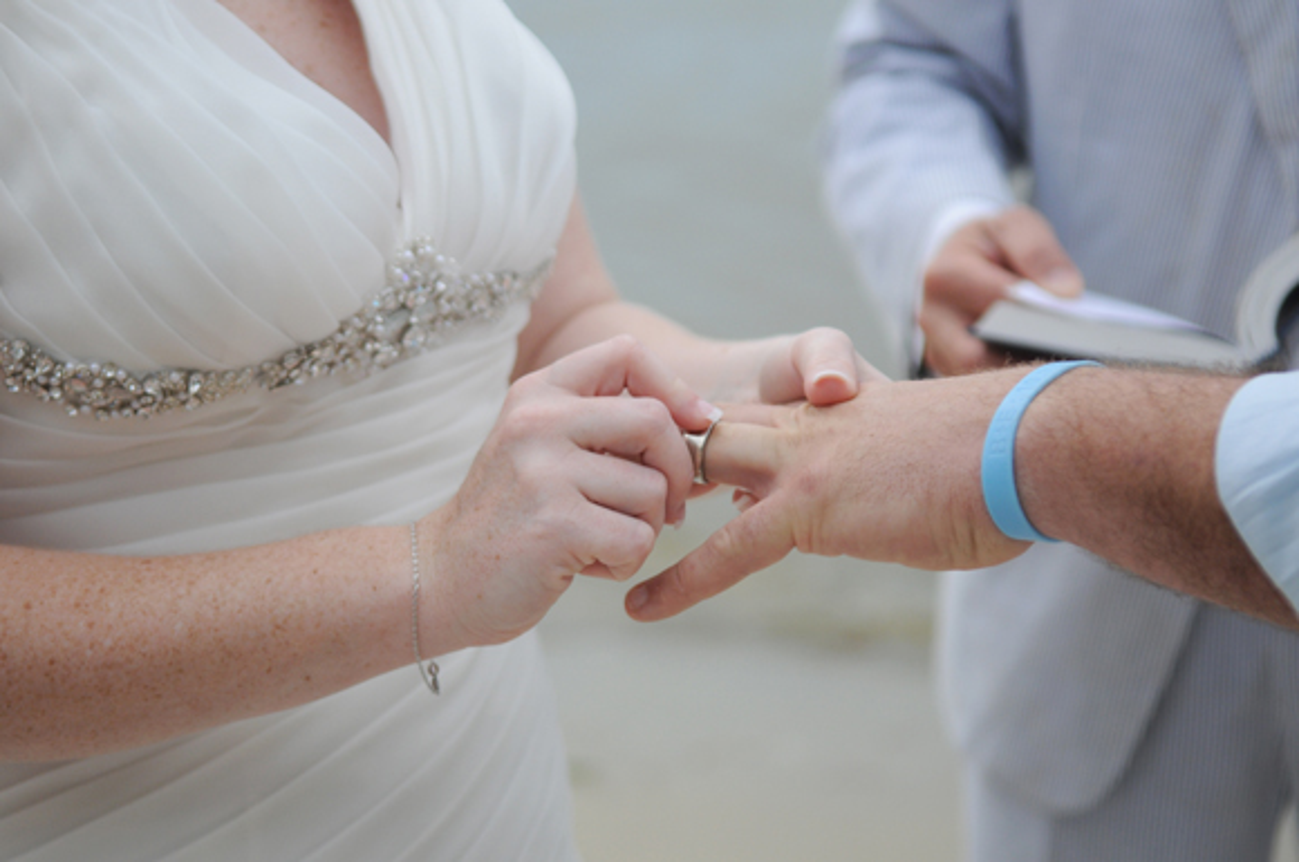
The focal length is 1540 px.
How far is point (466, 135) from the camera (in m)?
0.627
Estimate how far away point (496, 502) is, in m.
0.548
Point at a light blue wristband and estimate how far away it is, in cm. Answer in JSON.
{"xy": [1006, 453], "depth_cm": 56.6}
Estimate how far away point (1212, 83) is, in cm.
77.3
